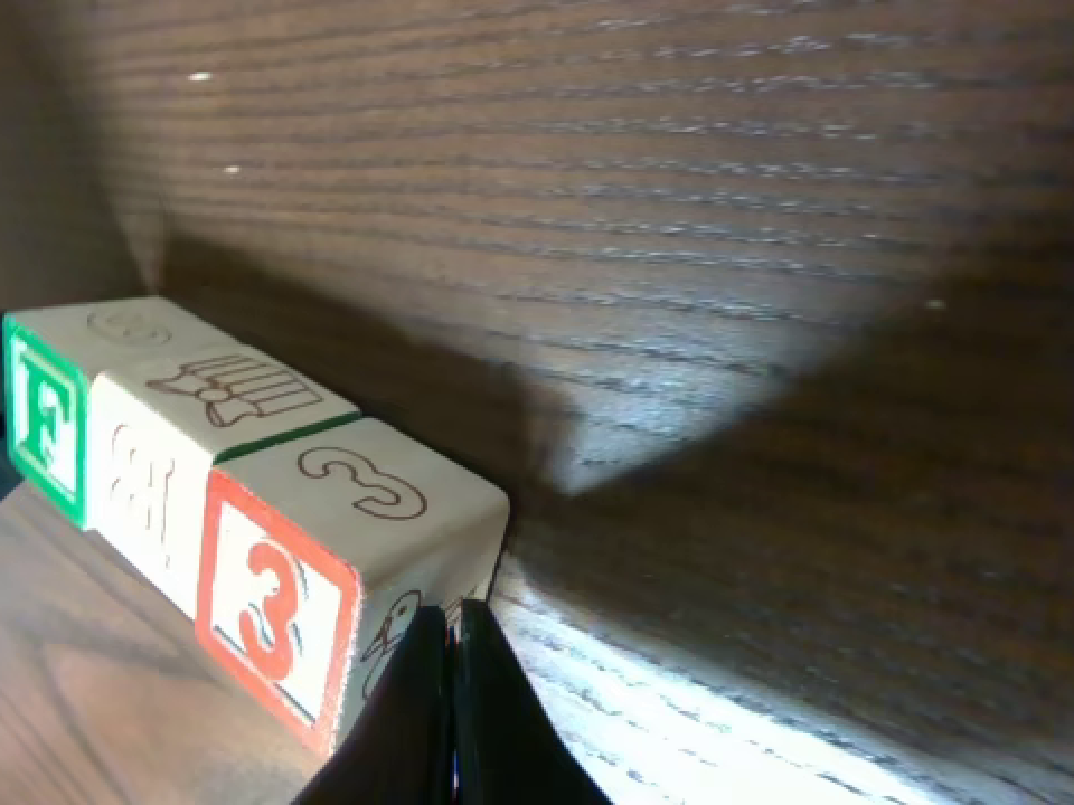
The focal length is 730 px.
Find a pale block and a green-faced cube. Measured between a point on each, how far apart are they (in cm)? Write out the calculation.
Pale block: pixel (352, 535), depth ≈ 8.8 cm
Green-faced cube: pixel (70, 343), depth ≈ 12.1 cm
Gap in the image plane ≈ 5.7 cm
Depth gap = 12.1 - 8.8 = 3.3 cm
Total distance = √(gap in the image plane² + depth gap²) = √(5.7² + 3.3²) = 6.6 cm
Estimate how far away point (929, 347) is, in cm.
7.1
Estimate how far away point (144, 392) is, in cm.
10.8
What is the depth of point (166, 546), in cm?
10.6
